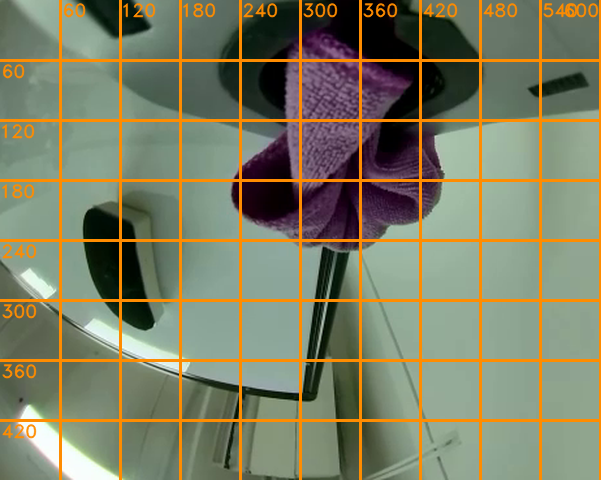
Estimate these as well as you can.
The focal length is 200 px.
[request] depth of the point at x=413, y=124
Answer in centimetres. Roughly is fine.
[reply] Around 7 centimetres.
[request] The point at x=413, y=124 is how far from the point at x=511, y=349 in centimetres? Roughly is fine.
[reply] Around 53 centimetres.
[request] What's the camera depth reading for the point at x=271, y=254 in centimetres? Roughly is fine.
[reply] Around 15 centimetres.
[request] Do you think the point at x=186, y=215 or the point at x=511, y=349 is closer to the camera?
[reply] The point at x=186, y=215.
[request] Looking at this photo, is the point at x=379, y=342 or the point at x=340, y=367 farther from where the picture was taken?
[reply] The point at x=340, y=367.
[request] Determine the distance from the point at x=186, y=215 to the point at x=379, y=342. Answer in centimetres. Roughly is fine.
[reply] Around 115 centimetres.
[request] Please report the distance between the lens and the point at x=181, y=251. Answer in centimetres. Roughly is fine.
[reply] Around 16 centimetres.
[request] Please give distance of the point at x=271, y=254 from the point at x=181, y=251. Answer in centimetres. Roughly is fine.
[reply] Around 8 centimetres.
